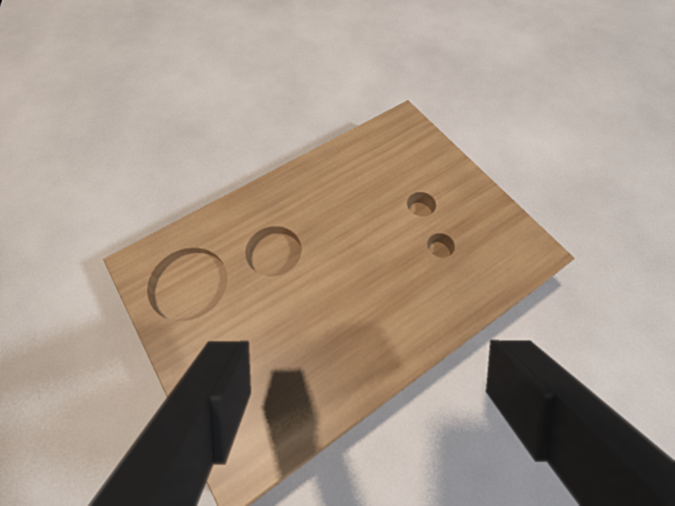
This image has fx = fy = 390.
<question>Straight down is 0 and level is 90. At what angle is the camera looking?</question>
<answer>26 degrees</answer>
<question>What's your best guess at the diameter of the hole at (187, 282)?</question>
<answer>0.03 m</answer>
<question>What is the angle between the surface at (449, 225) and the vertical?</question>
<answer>90 degrees</answer>
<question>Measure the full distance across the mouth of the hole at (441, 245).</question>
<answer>0.01 m</answer>
